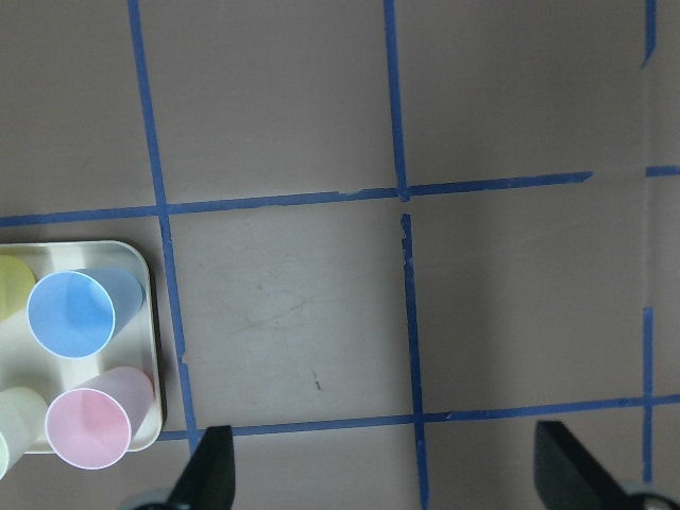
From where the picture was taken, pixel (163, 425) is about 0.504 m away.
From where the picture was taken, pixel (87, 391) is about 0.453 m away.
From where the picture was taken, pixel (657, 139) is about 0.457 m away.
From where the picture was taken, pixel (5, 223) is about 0.463 m away.
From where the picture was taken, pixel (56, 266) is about 0.470 m away.
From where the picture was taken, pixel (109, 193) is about 0.459 m away.
